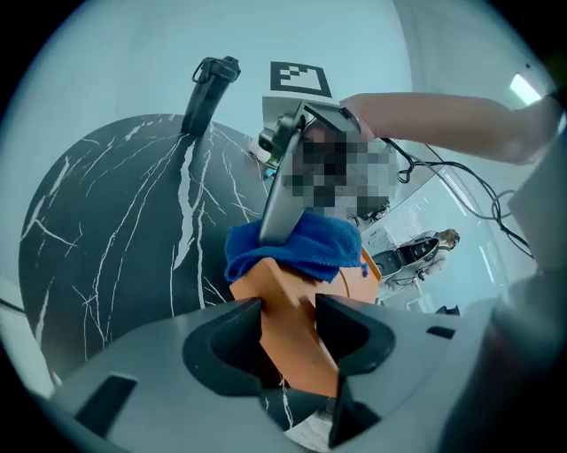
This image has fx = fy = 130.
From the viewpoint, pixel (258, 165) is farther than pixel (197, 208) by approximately 0.206 m.
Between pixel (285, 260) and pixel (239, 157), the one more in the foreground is pixel (285, 260).
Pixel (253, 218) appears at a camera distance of 0.231 m.
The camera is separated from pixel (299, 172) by 0.112 m.
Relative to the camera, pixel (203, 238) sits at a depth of 0.153 m.
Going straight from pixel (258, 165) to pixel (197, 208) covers 0.265 m.
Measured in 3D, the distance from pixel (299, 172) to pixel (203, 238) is 0.137 m.
